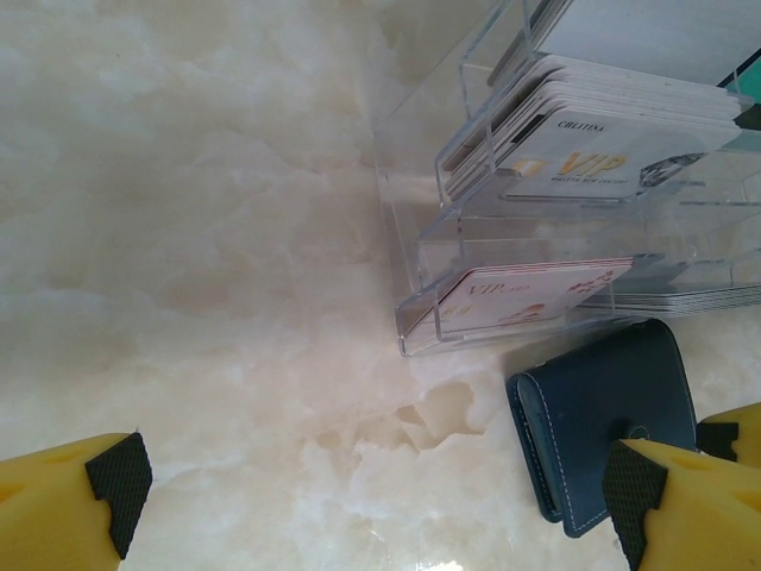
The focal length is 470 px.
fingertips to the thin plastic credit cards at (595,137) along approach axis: 0.078 m
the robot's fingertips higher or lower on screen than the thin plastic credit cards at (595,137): lower
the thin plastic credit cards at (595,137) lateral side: right
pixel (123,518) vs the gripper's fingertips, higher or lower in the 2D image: lower
